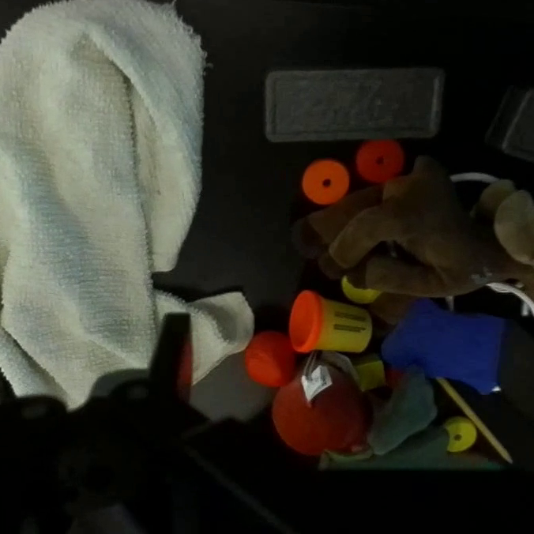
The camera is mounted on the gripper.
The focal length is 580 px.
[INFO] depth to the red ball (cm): 46
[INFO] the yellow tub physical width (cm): 4
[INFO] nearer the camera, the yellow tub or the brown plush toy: brown plush toy
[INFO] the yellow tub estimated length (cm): 7
